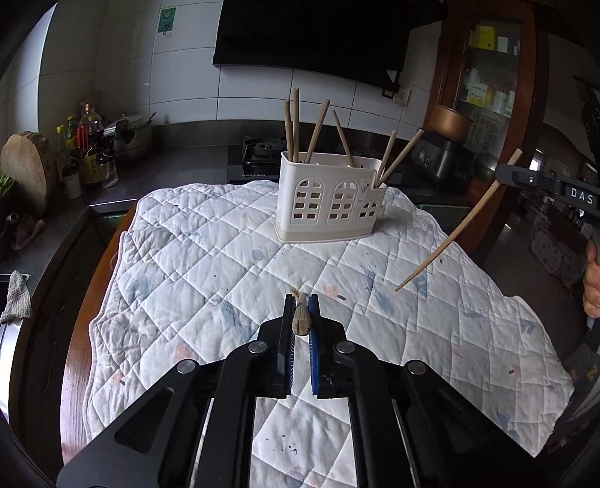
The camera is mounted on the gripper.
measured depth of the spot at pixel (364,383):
6.1 cm
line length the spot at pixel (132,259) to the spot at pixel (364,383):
39.1 cm
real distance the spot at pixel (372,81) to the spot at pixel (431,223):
81.9 cm
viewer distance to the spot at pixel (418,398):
5.2 cm
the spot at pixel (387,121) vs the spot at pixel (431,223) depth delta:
58.0 cm
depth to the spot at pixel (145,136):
69.7 cm
